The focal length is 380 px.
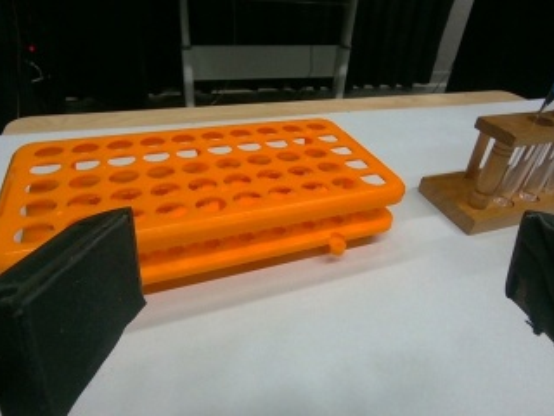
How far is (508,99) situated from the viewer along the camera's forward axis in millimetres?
641

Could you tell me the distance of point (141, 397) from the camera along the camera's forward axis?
6.85 inches

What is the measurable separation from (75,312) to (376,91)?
2.633 meters

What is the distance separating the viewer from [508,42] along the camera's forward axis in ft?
4.112

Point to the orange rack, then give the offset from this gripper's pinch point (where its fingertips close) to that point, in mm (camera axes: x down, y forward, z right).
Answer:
(198, 186), offset (-21, 130, -63)

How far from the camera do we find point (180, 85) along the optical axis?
217.0 cm

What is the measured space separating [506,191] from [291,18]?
1963 millimetres

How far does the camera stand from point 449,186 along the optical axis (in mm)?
322

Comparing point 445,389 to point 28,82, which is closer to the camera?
point 445,389

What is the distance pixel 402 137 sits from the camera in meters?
0.435

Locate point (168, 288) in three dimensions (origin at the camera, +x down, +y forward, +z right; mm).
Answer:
(49, 229, -65)

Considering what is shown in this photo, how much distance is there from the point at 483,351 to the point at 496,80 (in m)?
1.412

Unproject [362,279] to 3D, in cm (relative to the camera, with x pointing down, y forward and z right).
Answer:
(4.7, 24.5, 5.6)

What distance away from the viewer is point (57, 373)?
61 mm

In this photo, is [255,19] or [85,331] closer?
[85,331]

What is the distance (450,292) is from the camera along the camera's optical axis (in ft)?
0.792

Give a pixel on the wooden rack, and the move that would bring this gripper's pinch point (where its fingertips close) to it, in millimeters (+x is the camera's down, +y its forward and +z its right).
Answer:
(549, 129), offset (-63, 145, 180)

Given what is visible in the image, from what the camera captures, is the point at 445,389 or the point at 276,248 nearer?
the point at 445,389

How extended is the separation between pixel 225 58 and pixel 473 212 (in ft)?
5.290
